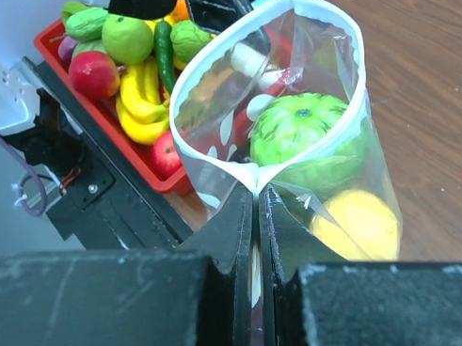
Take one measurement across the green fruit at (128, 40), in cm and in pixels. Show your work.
Actual span ~ 7.6 cm
Endpoints: (102, 36), (153, 45)
Apparent span = sqrt((153 - 102)**2 + (45 - 36)**2) = 52 px
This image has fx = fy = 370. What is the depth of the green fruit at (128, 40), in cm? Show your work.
Depth = focal length * actual span / apparent span = 370 * 7.6 / 52 = 54.1 cm
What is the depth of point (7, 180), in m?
0.63
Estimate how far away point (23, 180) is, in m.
0.62
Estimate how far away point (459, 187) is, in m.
0.50
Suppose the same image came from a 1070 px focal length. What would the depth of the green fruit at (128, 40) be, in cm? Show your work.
Depth = focal length * actual span / apparent span = 1070 * 7.6 / 52 = 156.4 cm
